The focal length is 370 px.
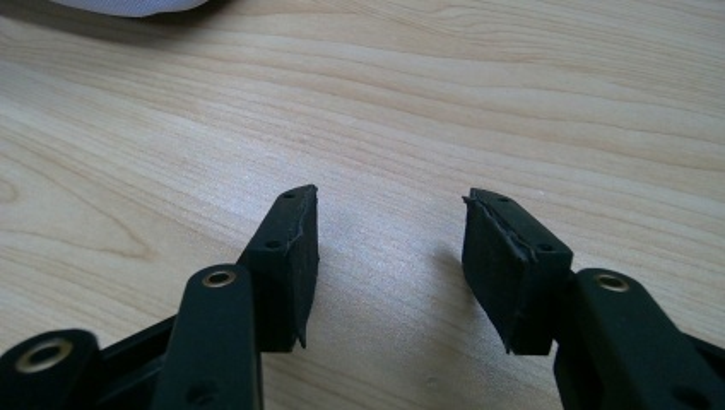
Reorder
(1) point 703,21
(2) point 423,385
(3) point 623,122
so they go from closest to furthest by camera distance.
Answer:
(2) point 423,385, (3) point 623,122, (1) point 703,21

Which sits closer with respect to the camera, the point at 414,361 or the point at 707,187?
the point at 414,361

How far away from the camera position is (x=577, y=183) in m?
0.129

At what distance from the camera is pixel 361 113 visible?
0.140m

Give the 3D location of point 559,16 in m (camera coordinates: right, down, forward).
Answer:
(0.096, -0.092, 0.178)

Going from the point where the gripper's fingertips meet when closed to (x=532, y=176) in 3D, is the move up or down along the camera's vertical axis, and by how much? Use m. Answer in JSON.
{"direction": "up", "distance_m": 0.018}

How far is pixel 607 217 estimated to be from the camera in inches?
4.83

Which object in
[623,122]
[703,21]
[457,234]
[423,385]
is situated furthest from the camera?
[703,21]

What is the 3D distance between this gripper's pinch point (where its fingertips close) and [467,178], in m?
0.036

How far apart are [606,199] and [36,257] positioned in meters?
0.180

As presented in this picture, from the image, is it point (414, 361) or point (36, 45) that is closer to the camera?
point (414, 361)

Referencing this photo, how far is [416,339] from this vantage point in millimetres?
100

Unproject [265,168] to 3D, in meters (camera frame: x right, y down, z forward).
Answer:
(-0.032, -0.013, 0.126)

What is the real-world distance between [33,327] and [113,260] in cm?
2.4

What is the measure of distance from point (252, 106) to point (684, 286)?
0.155 meters

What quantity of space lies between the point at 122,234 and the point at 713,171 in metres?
0.203

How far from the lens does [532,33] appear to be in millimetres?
170

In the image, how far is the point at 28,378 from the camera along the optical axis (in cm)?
4.8

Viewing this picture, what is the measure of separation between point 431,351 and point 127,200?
103 mm

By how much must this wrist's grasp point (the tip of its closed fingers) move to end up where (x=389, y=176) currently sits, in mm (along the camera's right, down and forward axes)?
(0, -18, 14)

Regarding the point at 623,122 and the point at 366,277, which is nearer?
the point at 366,277

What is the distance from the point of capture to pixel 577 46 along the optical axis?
167 millimetres

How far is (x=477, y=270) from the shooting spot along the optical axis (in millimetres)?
93

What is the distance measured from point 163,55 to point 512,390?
17.1cm

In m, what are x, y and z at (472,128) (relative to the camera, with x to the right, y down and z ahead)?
(0.042, -0.029, 0.139)

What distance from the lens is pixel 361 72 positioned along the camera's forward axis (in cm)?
15.1

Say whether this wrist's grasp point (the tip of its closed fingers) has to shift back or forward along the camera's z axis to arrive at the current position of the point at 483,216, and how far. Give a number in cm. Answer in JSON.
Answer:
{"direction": "back", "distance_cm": 2.4}
